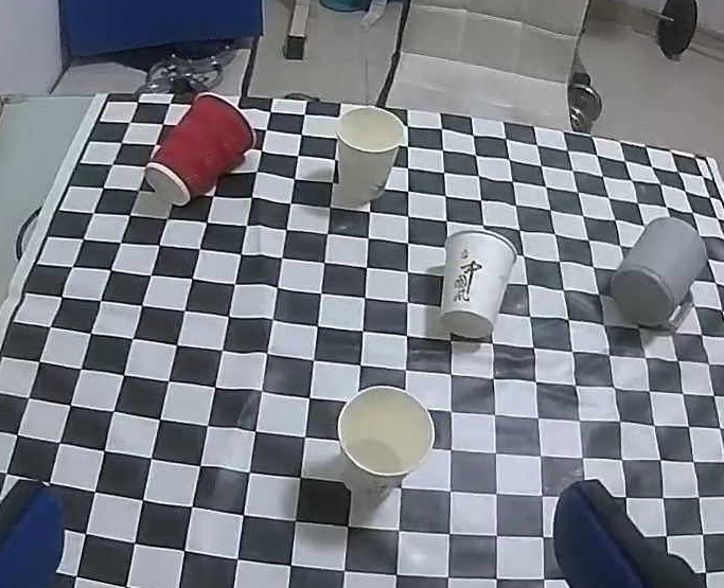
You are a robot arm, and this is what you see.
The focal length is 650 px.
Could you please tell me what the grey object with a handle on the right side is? A grey mug.
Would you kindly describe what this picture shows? Several paper cups and a grey mug are spread out on a table with a black-and-white checkered covering, with blue-and-black gripper fingers at the bottom edges.
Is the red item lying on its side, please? Yes, it is.
How far is the red cup at (200,146) from me, looking through this camera in cm? A rough figure will do. Return JSON. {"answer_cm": 69}
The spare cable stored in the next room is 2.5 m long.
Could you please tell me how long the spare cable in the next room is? The spare cable is 2.5 m long.
